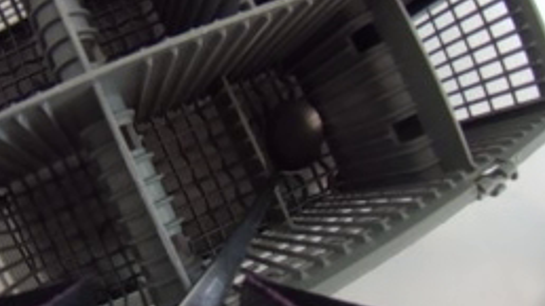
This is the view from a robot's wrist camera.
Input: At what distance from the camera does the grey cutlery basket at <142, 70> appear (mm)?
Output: 126 mm
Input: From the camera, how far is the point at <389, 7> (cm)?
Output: 15.6 cm
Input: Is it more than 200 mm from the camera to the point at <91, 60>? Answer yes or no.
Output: No
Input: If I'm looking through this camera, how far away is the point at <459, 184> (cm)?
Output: 14.6 cm
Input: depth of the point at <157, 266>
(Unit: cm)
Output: 12.6 cm
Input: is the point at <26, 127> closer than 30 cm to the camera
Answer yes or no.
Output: Yes
